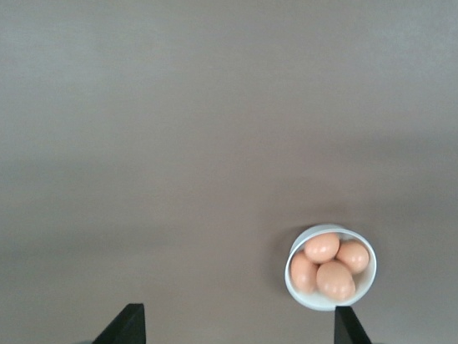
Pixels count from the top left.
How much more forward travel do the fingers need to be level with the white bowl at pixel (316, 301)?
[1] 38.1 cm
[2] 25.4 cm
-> [2]
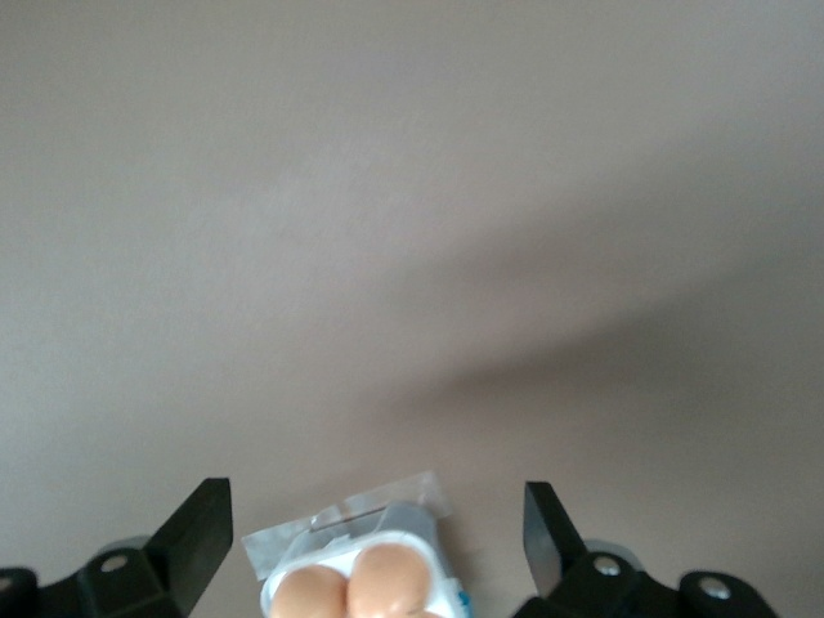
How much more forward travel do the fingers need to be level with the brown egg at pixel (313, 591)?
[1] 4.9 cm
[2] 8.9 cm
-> [2]
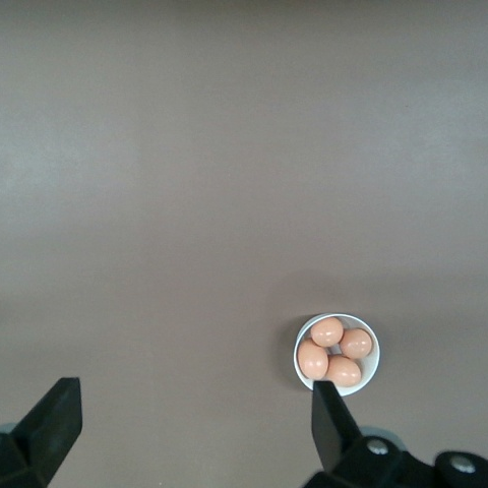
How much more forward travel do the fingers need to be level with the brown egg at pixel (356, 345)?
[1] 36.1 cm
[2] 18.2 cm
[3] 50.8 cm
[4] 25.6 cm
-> [1]
